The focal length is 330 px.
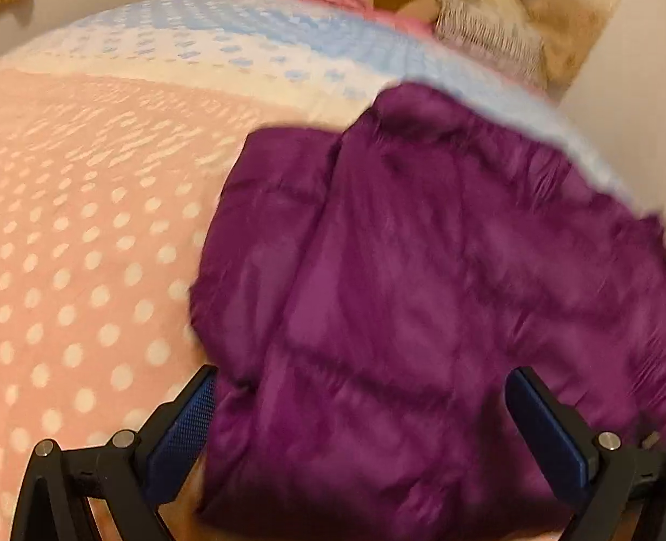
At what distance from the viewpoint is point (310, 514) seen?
3.26 inches

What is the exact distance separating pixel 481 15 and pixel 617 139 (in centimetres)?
114.8

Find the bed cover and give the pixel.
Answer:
(65,234)

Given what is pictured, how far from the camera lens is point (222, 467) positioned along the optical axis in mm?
87

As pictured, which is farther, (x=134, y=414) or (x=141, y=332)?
(x=141, y=332)

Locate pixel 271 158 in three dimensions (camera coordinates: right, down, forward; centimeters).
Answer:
(-3.3, -5.8, 16.5)

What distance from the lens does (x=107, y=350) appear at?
0.340 feet

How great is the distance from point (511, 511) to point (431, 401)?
0.055 meters

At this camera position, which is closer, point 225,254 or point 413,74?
point 225,254

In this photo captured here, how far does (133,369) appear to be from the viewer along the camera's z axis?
0.337ft

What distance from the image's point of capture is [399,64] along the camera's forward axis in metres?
0.513

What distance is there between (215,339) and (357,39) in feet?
2.290

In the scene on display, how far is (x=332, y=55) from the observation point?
16.72 inches

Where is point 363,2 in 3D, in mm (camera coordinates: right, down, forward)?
(87, -1071, 1008)

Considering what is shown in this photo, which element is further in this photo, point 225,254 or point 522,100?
point 522,100

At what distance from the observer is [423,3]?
1206mm

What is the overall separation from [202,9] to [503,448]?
0.851m

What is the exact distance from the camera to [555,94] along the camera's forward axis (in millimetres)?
1381
